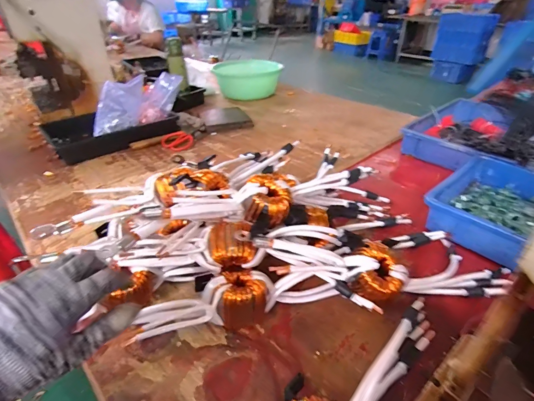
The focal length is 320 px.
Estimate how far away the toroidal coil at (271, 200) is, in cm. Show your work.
Opposite edges: (271, 173), (271, 227)
Real size ≈ 8.5 cm
Size in the image = 227 − 173 = 54 px
Depth = focal length × real size / size in the image = 320 × 8.5 / 54 = 50.4 cm
